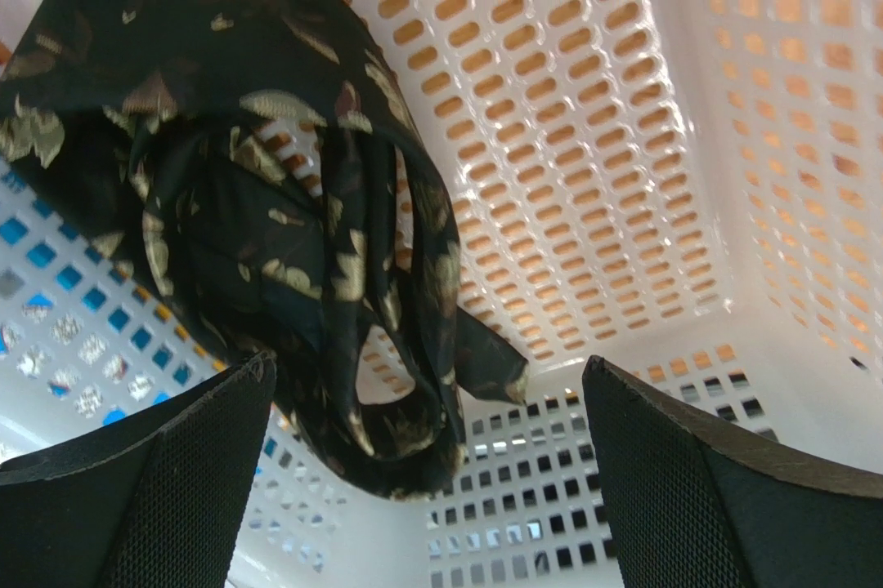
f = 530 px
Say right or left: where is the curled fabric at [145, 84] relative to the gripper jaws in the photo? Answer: left
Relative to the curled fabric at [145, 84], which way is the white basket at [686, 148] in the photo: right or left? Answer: right
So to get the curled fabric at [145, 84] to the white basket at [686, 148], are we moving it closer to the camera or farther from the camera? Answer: farther
